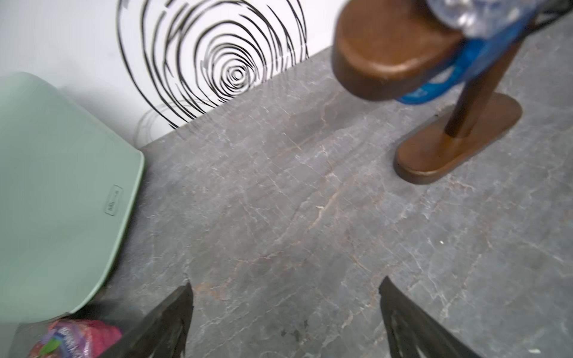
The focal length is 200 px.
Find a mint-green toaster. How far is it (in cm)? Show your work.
Location: (61, 192)
Endpoints: (72, 100), (72, 313)
Apparent size = 313 - 100 = 213 px
Actual size ≈ 23.4 cm
Depth = focal length · actual size / apparent size = 200 · 23.4 / 213 = 22.0 cm
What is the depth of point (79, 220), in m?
0.219
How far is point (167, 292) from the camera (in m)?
0.219
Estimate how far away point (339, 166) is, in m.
0.234
